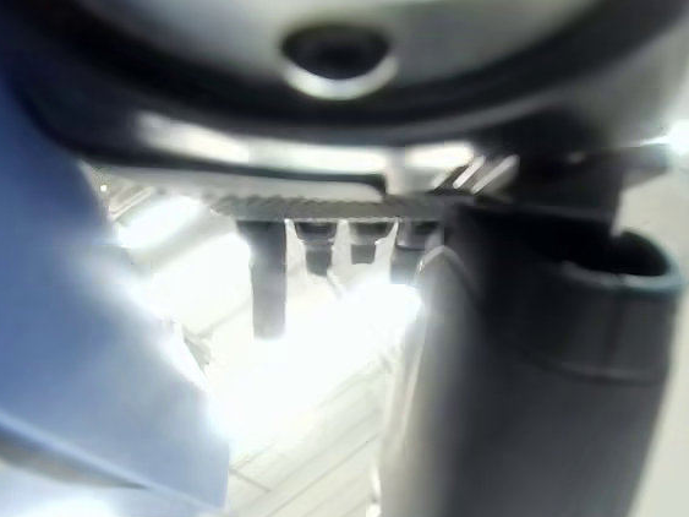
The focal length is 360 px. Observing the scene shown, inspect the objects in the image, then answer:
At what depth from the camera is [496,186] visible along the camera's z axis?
2.21 inches

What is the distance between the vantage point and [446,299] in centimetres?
6.0

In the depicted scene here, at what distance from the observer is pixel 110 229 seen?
0.234 ft

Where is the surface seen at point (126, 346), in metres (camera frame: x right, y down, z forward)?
(-0.047, 0.019, 0.077)

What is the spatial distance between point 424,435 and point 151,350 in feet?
0.218

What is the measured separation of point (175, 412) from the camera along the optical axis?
10.1cm

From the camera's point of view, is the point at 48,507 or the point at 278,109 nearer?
the point at 278,109

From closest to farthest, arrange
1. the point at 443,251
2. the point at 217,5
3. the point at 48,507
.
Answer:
the point at 217,5, the point at 443,251, the point at 48,507

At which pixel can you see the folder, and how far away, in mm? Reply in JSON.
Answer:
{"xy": [21, 315], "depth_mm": 51}

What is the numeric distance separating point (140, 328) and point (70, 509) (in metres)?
0.061

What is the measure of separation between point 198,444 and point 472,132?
125 millimetres

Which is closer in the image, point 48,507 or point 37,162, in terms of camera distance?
point 37,162

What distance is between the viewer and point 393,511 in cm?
7.1

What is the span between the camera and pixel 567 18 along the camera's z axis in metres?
0.041

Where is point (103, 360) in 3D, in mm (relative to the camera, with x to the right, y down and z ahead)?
(-48, 21, 71)

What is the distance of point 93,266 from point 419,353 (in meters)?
0.061

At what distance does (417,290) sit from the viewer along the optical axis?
6.9 cm

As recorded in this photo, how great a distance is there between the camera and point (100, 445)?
71 millimetres
